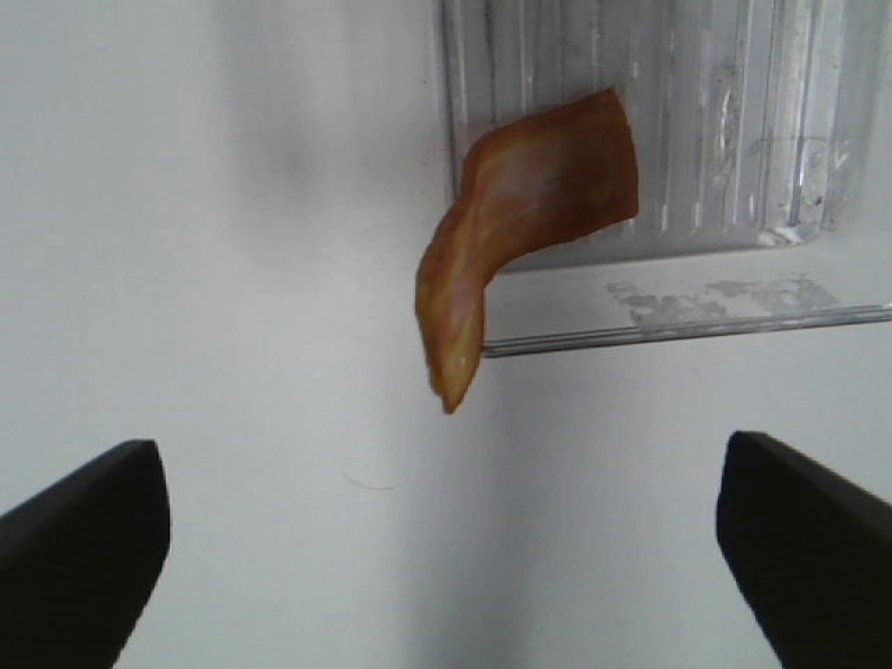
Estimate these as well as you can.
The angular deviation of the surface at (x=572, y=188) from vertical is 85 deg.
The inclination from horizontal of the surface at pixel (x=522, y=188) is 16 deg.
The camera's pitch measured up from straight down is 23 deg.
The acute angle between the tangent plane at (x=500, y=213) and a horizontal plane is 37 deg.
